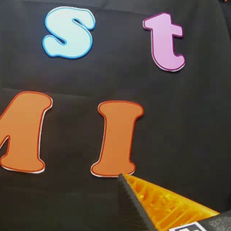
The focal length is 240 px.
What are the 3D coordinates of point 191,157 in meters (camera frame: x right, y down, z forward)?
(0.296, 0.187, 0.877)

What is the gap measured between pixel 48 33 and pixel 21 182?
615mm

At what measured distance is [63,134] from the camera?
2.492 ft

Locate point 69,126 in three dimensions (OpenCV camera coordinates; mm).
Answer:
(-148, 44, 767)

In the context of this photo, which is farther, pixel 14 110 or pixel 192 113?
pixel 192 113

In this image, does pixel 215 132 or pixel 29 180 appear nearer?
pixel 29 180

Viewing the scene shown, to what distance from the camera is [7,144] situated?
0.714 metres

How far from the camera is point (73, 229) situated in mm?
721

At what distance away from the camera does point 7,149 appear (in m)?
0.710

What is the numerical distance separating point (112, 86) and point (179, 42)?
38.1cm

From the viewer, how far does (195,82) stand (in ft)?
3.038

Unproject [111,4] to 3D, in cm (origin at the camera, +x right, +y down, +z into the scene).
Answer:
(0.4, -52.4, 88.5)

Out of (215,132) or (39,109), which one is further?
(215,132)

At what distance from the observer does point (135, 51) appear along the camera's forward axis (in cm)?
86.8

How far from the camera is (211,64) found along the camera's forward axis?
0.967 meters

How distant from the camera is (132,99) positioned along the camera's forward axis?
0.839 meters

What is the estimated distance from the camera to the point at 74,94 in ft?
2.578

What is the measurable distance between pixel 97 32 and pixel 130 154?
526mm

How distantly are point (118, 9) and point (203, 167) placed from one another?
0.803 m

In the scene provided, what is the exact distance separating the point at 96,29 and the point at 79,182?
2.073ft

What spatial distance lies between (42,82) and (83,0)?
1.445 feet
